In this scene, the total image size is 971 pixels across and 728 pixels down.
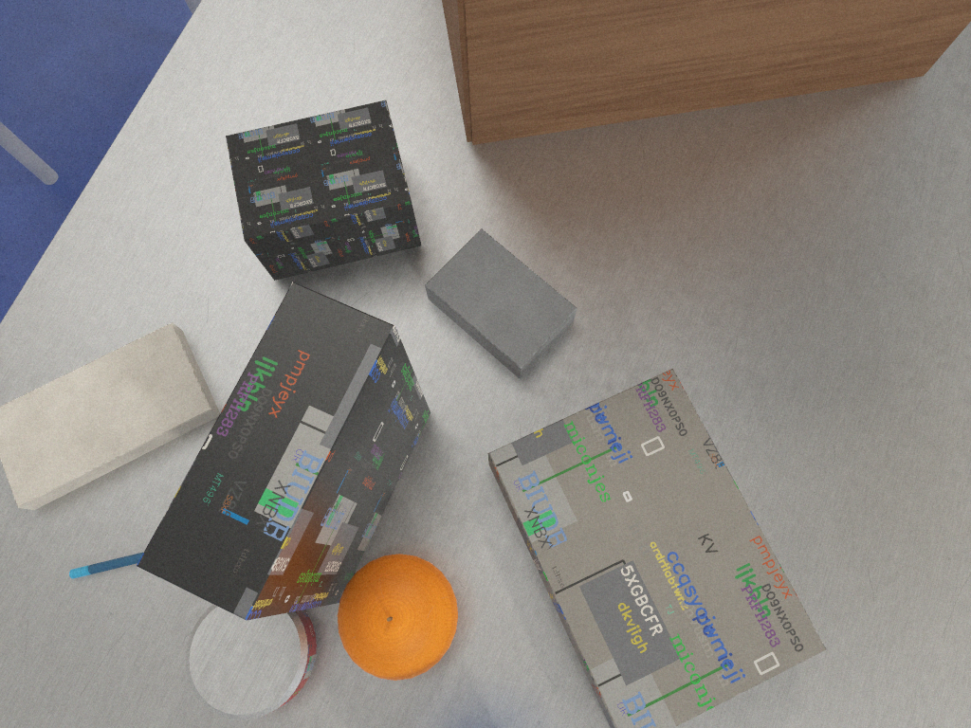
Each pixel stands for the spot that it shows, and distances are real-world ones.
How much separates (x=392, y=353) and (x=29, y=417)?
351mm

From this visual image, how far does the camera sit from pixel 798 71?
25.08 inches

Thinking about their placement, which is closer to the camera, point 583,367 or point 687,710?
point 687,710

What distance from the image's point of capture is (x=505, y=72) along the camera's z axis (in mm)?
575

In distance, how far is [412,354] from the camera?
61.3 cm

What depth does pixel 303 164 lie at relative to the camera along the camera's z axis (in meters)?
0.57

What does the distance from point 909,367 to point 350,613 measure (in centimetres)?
47.1

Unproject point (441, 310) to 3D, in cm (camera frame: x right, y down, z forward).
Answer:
(-3.6, -4.4, 62.1)

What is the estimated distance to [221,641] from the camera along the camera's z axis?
0.52 m

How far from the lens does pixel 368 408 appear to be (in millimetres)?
405

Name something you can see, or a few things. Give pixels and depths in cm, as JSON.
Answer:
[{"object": "box", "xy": [501, 302], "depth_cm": 58.9}]

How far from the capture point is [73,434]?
0.58 meters

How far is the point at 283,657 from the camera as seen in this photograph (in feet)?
1.70

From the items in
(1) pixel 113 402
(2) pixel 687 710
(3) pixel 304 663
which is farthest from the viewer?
(1) pixel 113 402

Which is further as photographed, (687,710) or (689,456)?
(689,456)

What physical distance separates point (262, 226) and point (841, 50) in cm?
48.7

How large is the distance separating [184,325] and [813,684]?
55.7cm

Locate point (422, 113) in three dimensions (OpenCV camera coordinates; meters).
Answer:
(-0.056, -0.224, 0.673)
